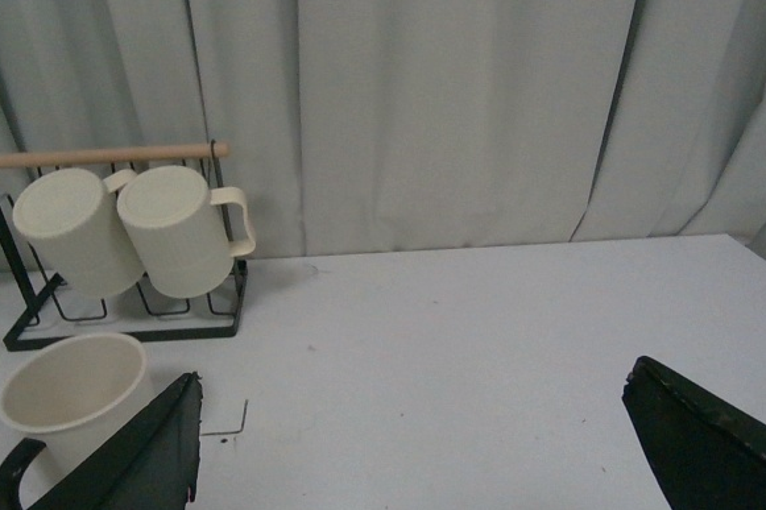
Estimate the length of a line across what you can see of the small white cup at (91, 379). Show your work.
Actual span ≈ 9.0 cm
Edges: (26, 435), (137, 340)
Span in the image = √((137 − 26)² + (435 − 340)²) = 146 px
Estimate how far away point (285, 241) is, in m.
0.638
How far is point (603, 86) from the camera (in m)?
0.530
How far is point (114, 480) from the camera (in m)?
0.070
